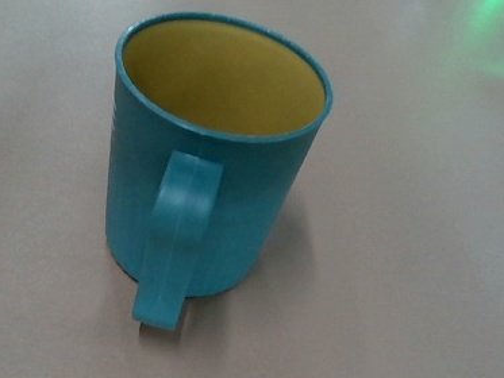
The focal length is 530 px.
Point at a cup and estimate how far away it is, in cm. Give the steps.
Position in the image: (223, 103)
Opposite edges: (210, 293), (227, 17)
Size in the image = sqrt((227 - 210)^2 + (293 - 17)^2) = 277 px
Physical size: about 11.7 cm
Distance from the camera = focal length * physical size / size in the image = 530 * 11.7 / 277 = 22.4 cm
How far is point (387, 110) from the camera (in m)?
0.377
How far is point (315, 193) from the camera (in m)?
0.300
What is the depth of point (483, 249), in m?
0.296
